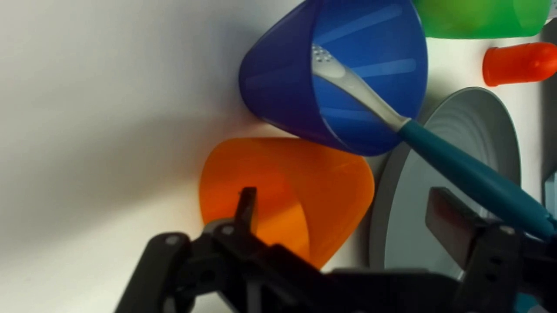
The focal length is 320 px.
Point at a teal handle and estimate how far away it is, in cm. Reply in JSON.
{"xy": [494, 191], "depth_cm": 12.8}
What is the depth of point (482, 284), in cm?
8.1
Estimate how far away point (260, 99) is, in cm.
16.4
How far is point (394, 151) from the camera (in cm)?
26.9
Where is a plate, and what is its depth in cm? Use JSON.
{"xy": [468, 120], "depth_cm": 31.9}
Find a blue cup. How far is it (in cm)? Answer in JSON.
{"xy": [368, 31], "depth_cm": 16.5}
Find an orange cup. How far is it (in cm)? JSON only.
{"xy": [312, 179], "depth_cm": 14.2}
